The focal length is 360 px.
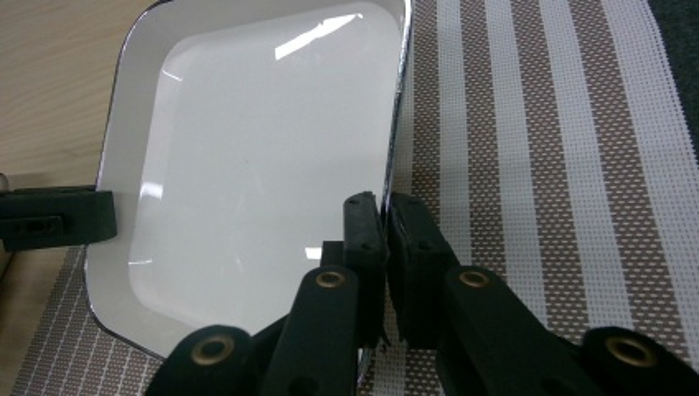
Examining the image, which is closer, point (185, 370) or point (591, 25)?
point (185, 370)

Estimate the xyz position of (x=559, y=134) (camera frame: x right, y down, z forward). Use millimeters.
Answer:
(80, -24, 136)

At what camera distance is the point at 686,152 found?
11.8 centimetres

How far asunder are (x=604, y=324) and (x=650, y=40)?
110 mm

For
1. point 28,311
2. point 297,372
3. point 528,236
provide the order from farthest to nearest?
point 28,311, point 528,236, point 297,372

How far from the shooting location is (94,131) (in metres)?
0.257

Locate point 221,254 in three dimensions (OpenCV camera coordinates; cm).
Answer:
(-5.8, 2.6, 16.3)

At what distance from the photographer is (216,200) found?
17.0cm

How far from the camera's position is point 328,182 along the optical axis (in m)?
0.146

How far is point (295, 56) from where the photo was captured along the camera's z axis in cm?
16.7

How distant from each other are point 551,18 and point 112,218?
0.222m

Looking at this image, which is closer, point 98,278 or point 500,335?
point 500,335

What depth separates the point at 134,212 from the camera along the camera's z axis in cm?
18.3

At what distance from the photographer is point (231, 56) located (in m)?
0.181

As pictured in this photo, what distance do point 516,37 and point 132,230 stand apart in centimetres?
20.6

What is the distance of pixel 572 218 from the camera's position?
0.123 m

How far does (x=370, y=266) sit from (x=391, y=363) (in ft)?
0.227

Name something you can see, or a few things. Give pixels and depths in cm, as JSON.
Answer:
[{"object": "tray", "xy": [262, 149], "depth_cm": 16.5}]
